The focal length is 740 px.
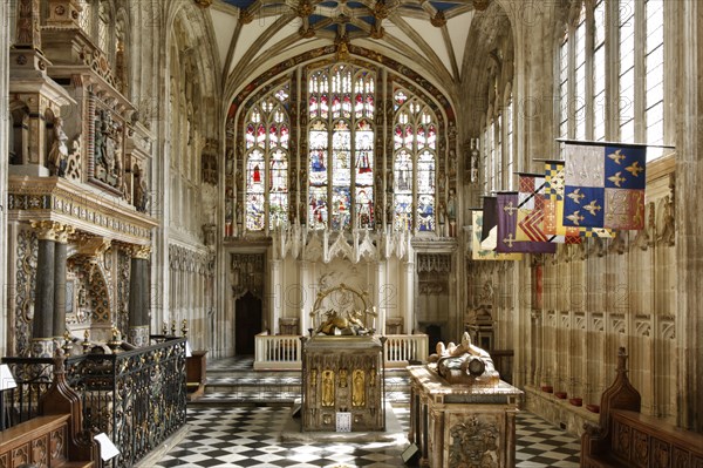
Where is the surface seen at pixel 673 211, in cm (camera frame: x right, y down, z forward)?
(428, -30, 991)

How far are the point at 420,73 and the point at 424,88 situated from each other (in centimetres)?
55

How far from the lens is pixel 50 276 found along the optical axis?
10.5 meters

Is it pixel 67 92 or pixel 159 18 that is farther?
pixel 159 18

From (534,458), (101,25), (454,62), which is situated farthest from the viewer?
(454,62)

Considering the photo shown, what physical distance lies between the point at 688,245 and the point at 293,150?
18.5 metres

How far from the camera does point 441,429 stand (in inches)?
331

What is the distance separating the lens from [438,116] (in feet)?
85.7

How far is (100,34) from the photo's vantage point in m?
15.7

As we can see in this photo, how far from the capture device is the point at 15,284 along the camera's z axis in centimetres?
1030

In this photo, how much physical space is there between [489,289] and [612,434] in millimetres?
13569

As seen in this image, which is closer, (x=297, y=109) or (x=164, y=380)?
(x=164, y=380)

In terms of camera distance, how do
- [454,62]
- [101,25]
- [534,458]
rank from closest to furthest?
[534,458]
[101,25]
[454,62]

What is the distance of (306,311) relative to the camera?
941 inches

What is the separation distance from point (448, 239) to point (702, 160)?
16.9 metres

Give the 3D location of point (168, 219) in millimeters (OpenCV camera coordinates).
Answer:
(-4474, -343, 18172)

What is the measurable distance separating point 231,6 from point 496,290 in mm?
11347

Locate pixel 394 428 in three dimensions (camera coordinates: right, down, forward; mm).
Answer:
(691, 3142, 12031)

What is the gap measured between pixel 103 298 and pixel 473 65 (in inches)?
579

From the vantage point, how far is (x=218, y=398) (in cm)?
1630

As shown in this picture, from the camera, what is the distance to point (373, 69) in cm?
2623

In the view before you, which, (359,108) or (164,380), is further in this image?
(359,108)

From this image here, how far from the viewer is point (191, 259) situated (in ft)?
71.3
